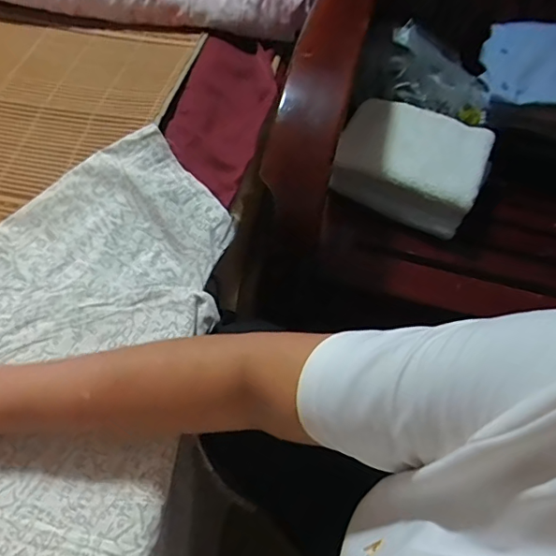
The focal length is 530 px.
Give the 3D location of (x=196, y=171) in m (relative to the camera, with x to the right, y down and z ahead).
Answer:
(-0.095, -0.123, 0.616)

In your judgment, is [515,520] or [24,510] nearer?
[515,520]

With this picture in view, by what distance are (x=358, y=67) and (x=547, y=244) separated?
16.06 inches

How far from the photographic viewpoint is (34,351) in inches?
19.54

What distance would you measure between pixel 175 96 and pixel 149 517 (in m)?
0.477

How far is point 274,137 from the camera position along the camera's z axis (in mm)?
555

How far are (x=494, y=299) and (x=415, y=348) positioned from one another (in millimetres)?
436

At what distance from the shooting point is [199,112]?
2.161 ft

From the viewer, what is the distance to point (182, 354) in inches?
16.33

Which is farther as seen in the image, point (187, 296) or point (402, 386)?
point (187, 296)

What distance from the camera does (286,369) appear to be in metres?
0.391

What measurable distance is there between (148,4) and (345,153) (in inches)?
13.29

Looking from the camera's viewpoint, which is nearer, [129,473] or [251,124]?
[129,473]

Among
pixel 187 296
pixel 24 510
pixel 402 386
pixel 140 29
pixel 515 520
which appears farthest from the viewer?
pixel 140 29

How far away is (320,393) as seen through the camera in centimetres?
34.7

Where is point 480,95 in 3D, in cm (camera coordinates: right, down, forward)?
(31.2, -28.1, 82.0)

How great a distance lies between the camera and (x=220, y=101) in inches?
26.74

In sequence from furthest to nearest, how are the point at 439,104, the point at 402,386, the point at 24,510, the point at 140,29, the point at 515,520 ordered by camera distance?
the point at 439,104 → the point at 140,29 → the point at 24,510 → the point at 402,386 → the point at 515,520

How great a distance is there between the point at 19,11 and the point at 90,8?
10.8 centimetres

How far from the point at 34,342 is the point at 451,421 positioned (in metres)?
0.387

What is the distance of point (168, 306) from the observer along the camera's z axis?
52.5 cm

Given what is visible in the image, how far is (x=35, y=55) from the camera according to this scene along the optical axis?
2.332 feet

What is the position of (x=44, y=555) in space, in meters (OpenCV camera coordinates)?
(-0.180, 0.214, 0.410)
